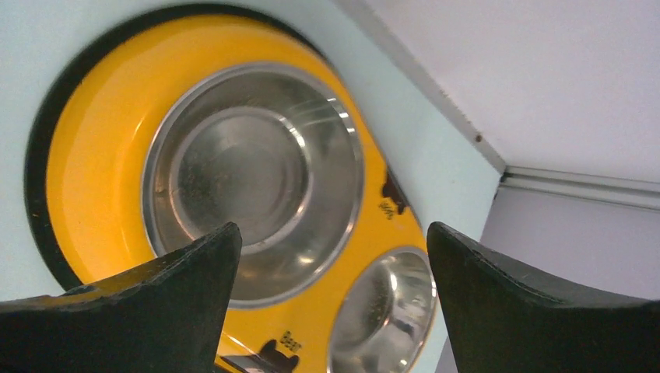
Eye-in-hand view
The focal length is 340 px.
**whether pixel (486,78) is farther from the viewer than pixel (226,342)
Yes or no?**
Yes.

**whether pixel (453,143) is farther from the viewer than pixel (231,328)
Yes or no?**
Yes.

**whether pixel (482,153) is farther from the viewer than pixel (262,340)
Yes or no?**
Yes.

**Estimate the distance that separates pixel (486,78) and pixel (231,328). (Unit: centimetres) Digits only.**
31.2

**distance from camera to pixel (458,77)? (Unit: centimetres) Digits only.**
34.1

